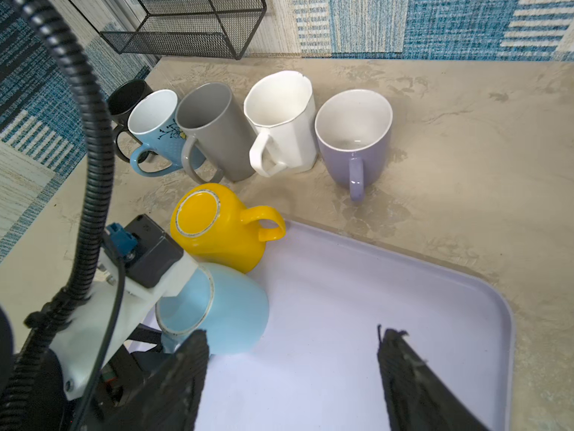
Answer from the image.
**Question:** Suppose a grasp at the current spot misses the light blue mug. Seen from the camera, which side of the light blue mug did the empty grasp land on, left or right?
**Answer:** Right.

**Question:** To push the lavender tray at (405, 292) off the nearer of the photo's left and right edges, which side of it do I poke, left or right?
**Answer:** Left.

